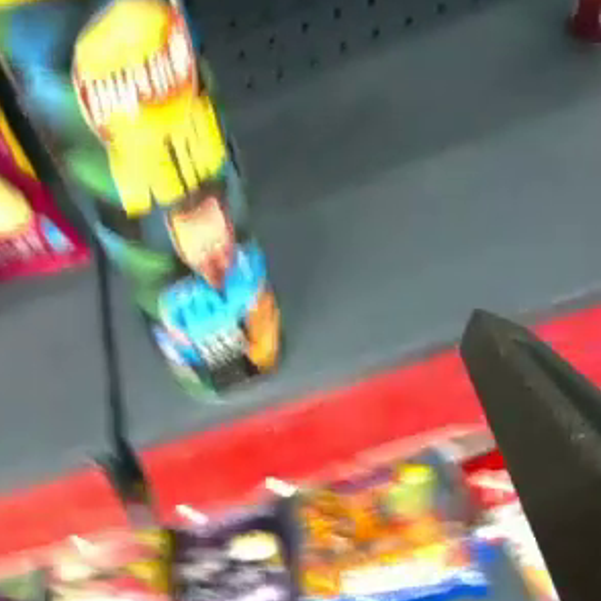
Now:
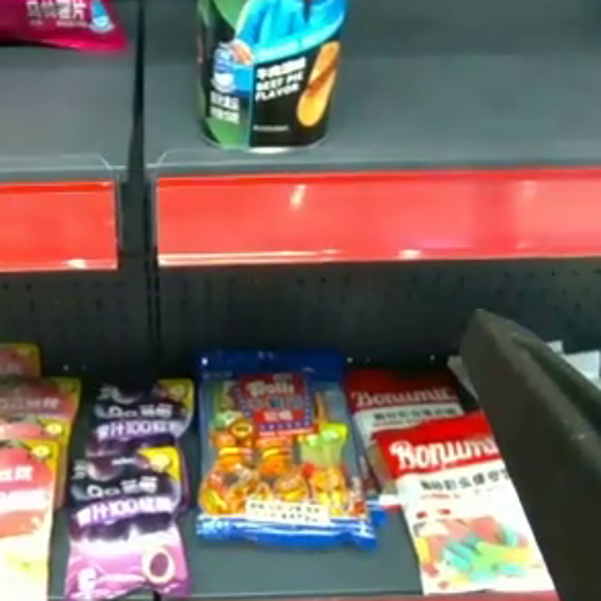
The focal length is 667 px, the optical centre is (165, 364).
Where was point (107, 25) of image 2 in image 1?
[64, 242]
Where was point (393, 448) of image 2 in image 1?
[473, 479]
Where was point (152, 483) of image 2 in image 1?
[255, 574]
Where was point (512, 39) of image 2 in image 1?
[459, 121]
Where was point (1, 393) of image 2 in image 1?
hidden
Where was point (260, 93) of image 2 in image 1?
[208, 360]
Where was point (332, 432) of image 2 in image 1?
[415, 475]
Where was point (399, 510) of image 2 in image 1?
[499, 544]
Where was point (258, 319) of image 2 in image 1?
hidden
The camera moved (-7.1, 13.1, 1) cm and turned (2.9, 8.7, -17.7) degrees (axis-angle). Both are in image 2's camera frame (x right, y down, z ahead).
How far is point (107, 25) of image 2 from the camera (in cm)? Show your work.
Match in image 1: (64, 242)
Lens distortion: small
Corrected for the turn = (64, 242) rotated by (-2.9, -8.7, 17.7) degrees = (-1, 232)
Disparity in y = 232 - 25 = 207 px
Pixels from centre = 232 - 364 = -132 px
Depth = (focal length * move down - pixels from centre * move ahead) / disparity = (667 * 13.1 - (-132) * 1) / 207 = (8737.7 - (-132)) / 207 = 8869.7 / 207 = 42.8 cm
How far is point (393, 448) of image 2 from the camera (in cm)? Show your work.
Match in image 1: (473, 479)
Lens distortion: small
Corrected for the turn = (473, 479) rotated by (-2.9, -8.7, 17.7) degrees = (310, 577)
Disparity in y = 577 - 448 = 129 px
Pixels from centre = 577 - 364 = 213 px
Depth = (focal length * move down - pixels from centre * move ahead) / disparity = (667 * 13.1 - 213 * 1) / 129 = (8737.7 - 213) / 129 = 8524.7 / 129 = 66.1 cm
